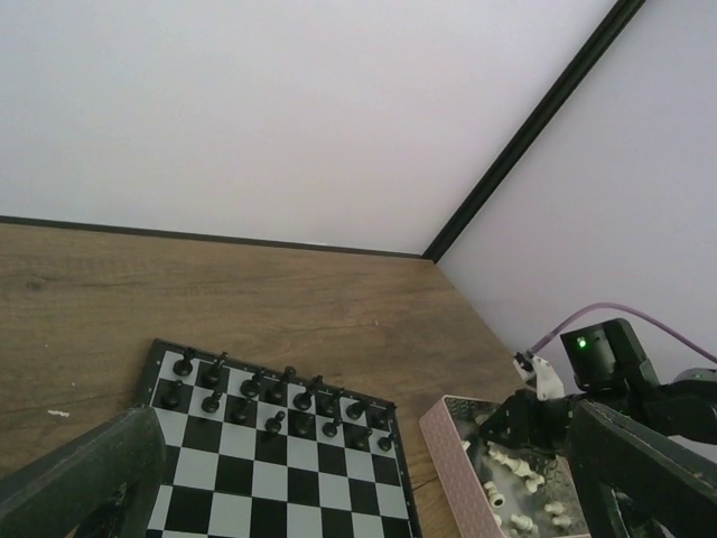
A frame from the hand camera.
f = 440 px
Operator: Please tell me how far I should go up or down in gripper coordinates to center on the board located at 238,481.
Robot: 237 millimeters down
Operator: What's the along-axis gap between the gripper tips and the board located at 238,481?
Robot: 183 millimeters
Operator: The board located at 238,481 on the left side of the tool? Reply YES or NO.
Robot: YES
